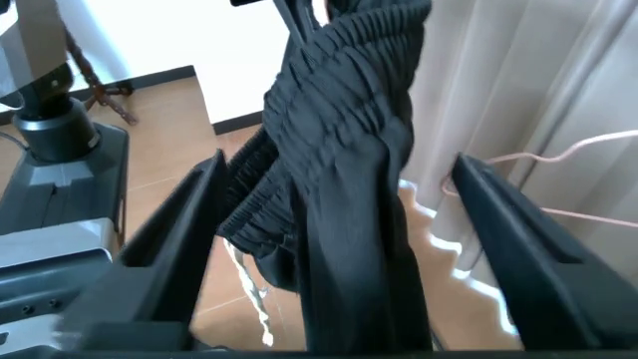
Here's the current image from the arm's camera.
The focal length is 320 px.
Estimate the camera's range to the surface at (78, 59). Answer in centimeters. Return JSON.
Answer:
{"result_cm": 184.8}
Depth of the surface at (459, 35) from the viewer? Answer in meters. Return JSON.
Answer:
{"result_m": 0.981}
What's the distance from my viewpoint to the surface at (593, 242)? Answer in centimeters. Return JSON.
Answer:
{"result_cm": 86.3}
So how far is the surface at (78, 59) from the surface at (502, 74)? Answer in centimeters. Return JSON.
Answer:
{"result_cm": 219.1}
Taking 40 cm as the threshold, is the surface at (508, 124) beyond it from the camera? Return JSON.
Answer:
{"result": true}
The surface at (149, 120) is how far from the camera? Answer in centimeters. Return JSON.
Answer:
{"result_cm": 210.0}
